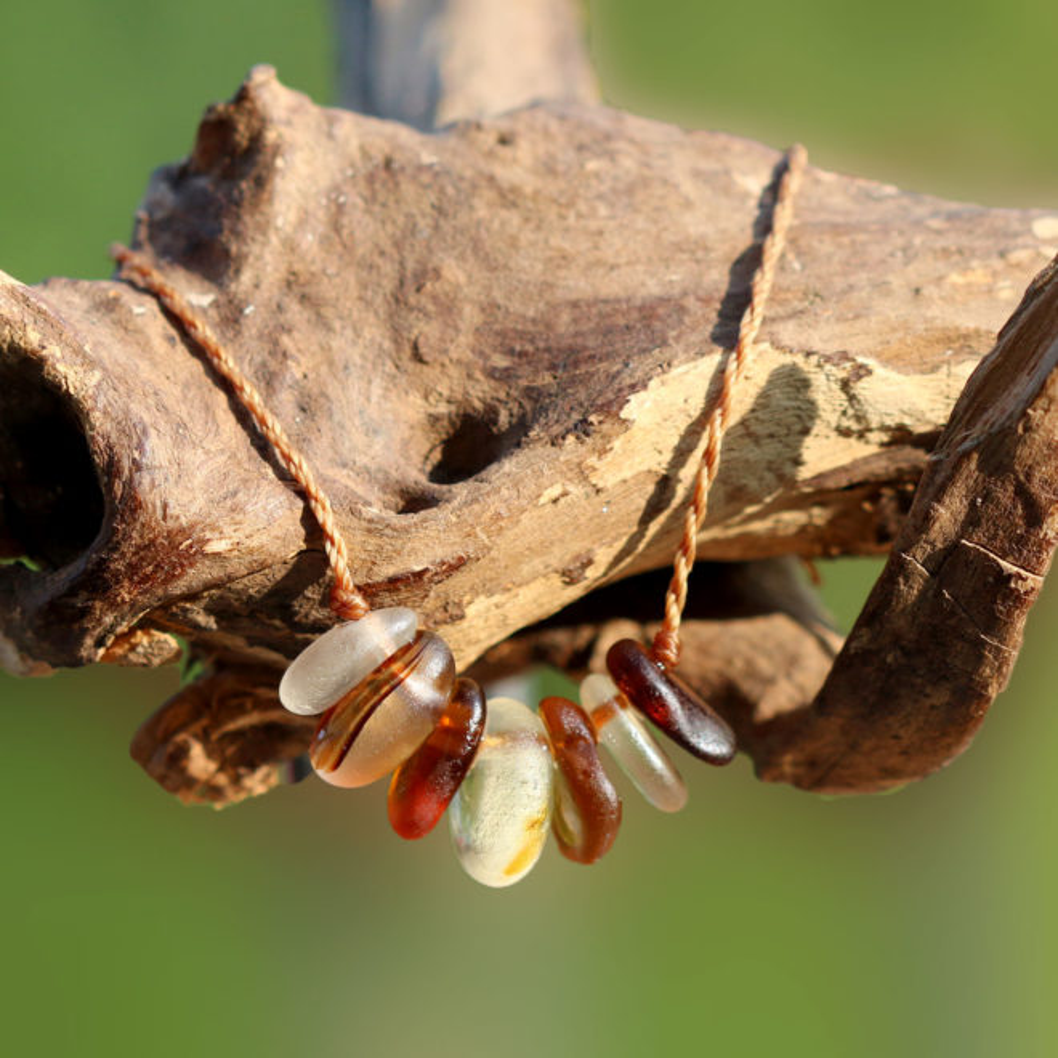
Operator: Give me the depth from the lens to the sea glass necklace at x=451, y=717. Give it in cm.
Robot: 17.0 centimetres
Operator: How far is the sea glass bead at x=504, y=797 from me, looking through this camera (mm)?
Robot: 170 millimetres
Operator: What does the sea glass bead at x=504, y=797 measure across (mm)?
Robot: 10 millimetres
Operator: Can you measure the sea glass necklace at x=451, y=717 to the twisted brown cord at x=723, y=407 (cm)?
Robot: 4.2 centimetres
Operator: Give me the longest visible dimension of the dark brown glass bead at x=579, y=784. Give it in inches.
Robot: 0.7 inches
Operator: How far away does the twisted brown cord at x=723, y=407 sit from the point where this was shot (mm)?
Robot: 171 millimetres
